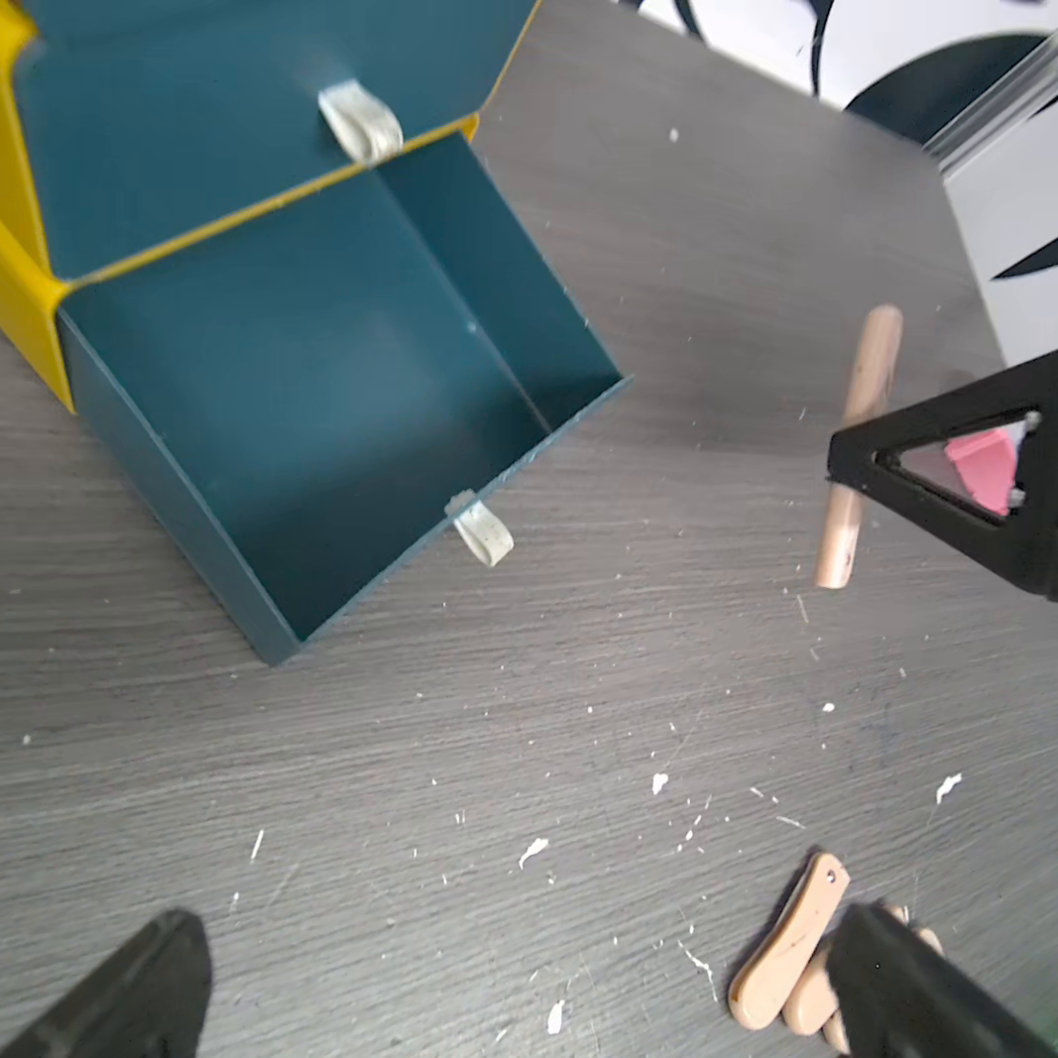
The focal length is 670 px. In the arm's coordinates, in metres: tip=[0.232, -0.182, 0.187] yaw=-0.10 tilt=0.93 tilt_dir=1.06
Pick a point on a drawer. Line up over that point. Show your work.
Drawer: pixel (329, 369)
Where the gripper would land: (281, 886)
Error right in the picture ≈ -0.003 m
Error up in the picture ≈ 0.201 m
Picture right, in the arm's axes = (cos(yaw), sin(yaw)) = (cos(-0.10), sin(-0.10)) = (0.995, -0.100)
Picture up, in the arm's axes = (-sin(yaw), cos(yaw)) = (0.100, 0.995)
Move = error right * picture right + error up * picture up = -0.003 * (0.995, -0.100) + 0.201 * (0.100, 0.995) = (0.017, 0.200) m
New position = tip + move = (0.232, -0.182) + (0.017, 0.200) = (0.249, 0.018) m
Distance to move = sqrt(0.017^2 + 0.200^2) = 0.201 m
Lined up already (within 0.02 m)? 0.201 >= 0.02, so no
